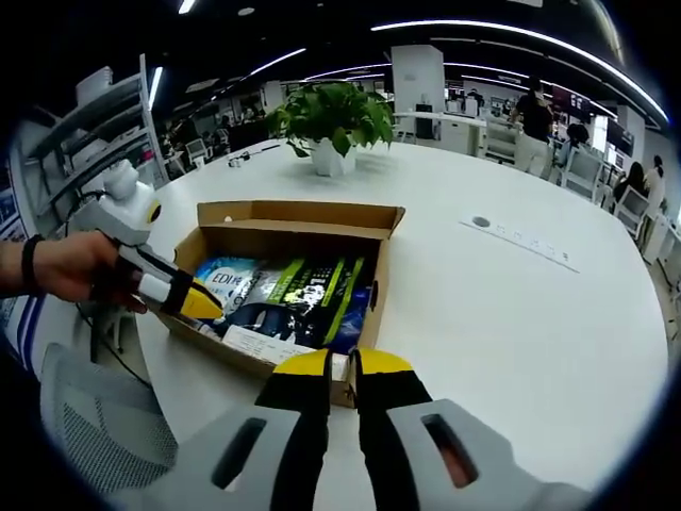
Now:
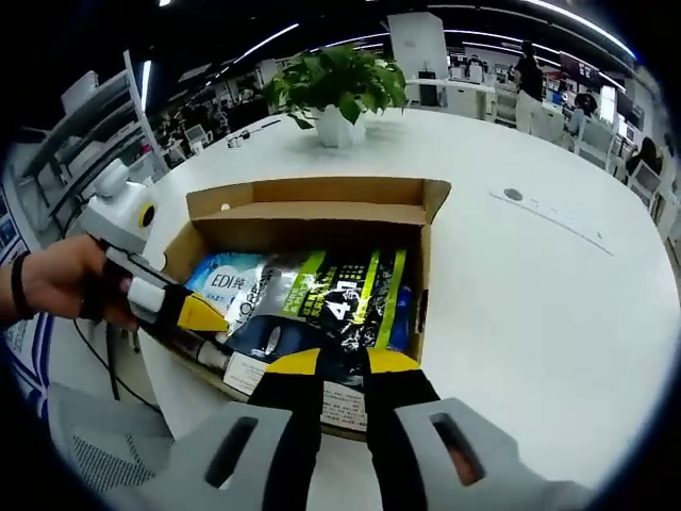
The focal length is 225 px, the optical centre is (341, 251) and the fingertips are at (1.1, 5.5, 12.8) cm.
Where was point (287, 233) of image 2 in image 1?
[278, 243]
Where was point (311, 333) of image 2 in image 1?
[288, 314]
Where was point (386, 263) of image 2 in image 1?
[349, 266]
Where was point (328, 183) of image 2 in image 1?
[317, 207]
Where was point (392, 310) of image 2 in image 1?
[348, 298]
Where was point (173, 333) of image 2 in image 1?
[176, 315]
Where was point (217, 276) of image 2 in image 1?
[218, 274]
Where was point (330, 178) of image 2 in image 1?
[319, 203]
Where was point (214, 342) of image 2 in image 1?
[211, 325]
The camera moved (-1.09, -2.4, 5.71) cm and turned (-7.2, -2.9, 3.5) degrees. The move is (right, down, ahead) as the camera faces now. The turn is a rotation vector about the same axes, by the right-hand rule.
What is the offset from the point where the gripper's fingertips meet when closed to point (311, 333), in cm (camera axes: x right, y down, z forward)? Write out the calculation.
In image 1: (288, 314)
Lens distortion: small
Corrected for the turn = (288, 314) rotated by (7.2, 2.9, -3.5) degrees = (304, 287)
Shift in y = 287 − 333 = -46 px
Pixels from centre = 287 − 251 = 36 px
Depth = (focal length × move down − pixels from centre × move ahead) ÷ shift = (225 × (-2.4) − 36 × 5.71) ÷ (-46) = (-540 − 205.56) ÷ (-46) = -745.56 ÷ (-46) = 16.2 cm
Right of the camera ≈ -2.3 cm
Down from the camera ≈ 6.2 cm
Offset = (right, down, depth) − fingertips = (-2.3, 6.2, 16.2) − (1.1, 5.5, 12.8) = (-3.4, 0.7, 3.4) cm
Between the fingers? no
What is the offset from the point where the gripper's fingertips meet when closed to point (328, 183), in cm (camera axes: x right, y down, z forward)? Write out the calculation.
In image 1: (317, 207)
Lens distortion: small
Corrected for the turn = (317, 207) rotated by (7.2, 2.9, -3.5) degrees = (324, 178)
Shift in y = 178 − 183 = -5 px, too small to triangulate
Depth ≈ 33.9 cm
Right of the camera ≈ -2.0 cm
Down from the camera ≈ -10.7 cm
Offset = (right, down, depth) − fingertips = (-2.0, -10.7, 33.9) − (1.1, 5.5, 12.8) = (-3.1, -16.2, 21.1) cm
Between the fingers? no
